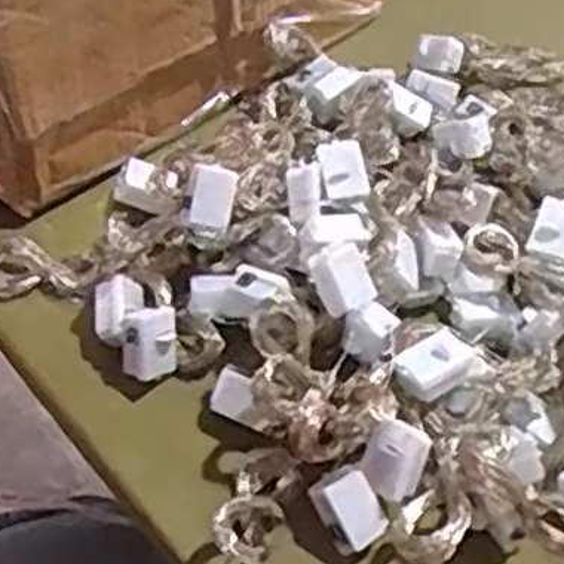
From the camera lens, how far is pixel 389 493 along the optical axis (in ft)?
1.197

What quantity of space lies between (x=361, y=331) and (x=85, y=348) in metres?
0.117

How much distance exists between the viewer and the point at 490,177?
493 mm

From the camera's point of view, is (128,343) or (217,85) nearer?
(128,343)

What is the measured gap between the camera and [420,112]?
0.507 metres

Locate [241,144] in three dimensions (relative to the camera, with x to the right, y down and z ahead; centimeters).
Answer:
(-1.9, -6.2, 44.3)

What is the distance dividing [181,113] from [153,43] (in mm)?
53

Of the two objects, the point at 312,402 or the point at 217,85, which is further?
the point at 217,85

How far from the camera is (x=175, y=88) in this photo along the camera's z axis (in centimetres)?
49.4

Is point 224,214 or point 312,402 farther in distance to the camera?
point 224,214

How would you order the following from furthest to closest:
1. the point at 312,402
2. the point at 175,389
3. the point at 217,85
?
the point at 217,85 → the point at 175,389 → the point at 312,402

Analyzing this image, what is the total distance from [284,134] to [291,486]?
0.539 feet

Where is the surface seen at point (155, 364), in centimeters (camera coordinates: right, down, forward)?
(-5.1, 3.3, 40.0)

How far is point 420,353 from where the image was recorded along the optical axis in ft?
1.292

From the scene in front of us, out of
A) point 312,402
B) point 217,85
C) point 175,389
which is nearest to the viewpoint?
point 312,402

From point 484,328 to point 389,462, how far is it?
87mm

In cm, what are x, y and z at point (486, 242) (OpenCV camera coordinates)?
(9.0, -1.8, 44.1)

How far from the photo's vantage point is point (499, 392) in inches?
15.66

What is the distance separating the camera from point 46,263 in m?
0.437

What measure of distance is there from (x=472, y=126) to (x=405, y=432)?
176mm

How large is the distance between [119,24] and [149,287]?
0.122 metres

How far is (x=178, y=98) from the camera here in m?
0.501

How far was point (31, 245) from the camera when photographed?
43.5 centimetres
